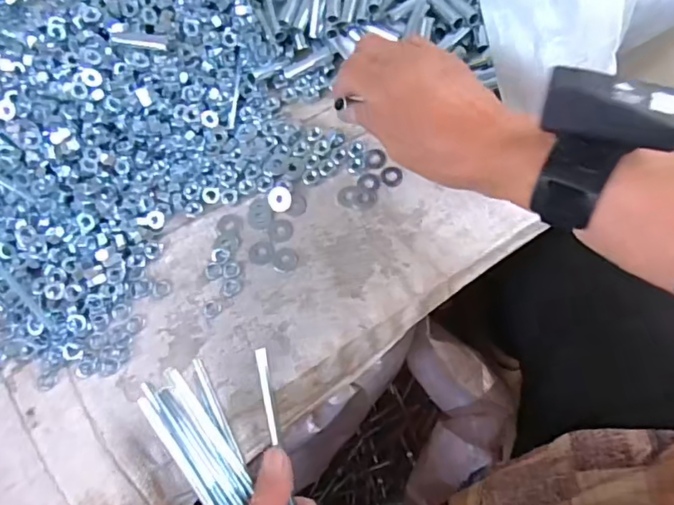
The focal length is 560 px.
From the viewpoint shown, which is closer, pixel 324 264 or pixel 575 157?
pixel 575 157

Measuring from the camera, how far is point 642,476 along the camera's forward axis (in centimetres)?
35.9

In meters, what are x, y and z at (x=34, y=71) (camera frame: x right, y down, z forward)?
(-0.232, -0.139, 0.428)

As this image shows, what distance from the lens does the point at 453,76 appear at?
0.34 metres

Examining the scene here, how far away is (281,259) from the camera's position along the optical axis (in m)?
0.42

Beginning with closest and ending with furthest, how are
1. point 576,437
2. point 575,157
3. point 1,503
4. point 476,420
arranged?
point 575,157, point 1,503, point 576,437, point 476,420

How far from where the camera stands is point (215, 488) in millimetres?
344

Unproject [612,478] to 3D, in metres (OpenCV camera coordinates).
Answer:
(0.184, 0.151, 0.372)

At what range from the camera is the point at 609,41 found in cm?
37.6

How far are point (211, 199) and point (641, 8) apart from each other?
13.12 inches

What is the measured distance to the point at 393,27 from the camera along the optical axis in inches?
18.12

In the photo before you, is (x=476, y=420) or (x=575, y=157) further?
(x=476, y=420)

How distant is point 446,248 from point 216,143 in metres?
0.20

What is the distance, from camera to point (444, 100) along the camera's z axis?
333 mm

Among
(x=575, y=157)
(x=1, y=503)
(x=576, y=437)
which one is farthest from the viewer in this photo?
(x=576, y=437)

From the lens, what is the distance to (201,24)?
45.2cm

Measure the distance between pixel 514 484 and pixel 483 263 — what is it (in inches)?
6.26

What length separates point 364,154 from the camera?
1.462ft

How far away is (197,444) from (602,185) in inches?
11.24

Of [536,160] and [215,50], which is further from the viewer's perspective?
[215,50]

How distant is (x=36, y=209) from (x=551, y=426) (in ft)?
1.44

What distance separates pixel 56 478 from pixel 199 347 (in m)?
0.12

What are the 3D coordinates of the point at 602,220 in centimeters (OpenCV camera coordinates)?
(14.8, -1.8, 31.0)
